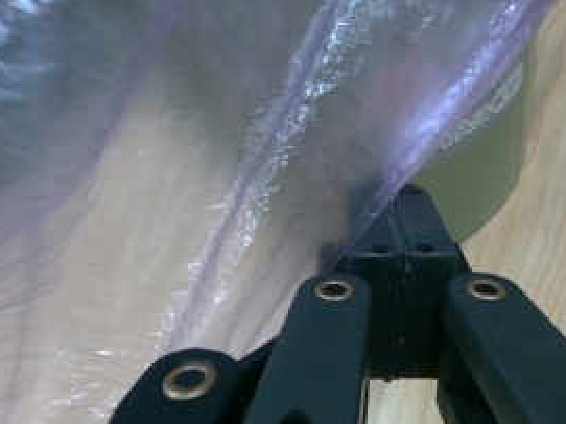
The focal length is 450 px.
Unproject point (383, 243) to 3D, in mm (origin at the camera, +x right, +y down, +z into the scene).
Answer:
(20, 6, 87)

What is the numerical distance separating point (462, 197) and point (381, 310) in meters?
0.123

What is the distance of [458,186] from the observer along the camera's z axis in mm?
182

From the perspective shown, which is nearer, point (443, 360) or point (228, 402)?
point (228, 402)

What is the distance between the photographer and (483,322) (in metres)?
0.063

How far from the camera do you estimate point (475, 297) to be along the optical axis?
0.228 ft

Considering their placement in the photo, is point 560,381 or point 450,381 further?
point 450,381

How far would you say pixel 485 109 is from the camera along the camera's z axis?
0.158 meters

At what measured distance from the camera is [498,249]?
208 mm

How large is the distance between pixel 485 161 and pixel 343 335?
145 mm

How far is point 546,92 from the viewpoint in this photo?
0.254 m

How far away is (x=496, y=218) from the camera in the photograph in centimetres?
21.8

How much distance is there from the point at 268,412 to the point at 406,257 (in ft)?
0.135

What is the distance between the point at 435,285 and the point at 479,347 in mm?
21

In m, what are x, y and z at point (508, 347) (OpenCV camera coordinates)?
(0.030, 0.018, 0.057)

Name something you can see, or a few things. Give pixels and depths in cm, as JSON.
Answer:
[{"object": "green bin", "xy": [483, 168], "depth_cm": 18.3}]

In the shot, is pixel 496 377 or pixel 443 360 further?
pixel 443 360

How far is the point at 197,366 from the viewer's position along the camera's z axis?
0.063 m
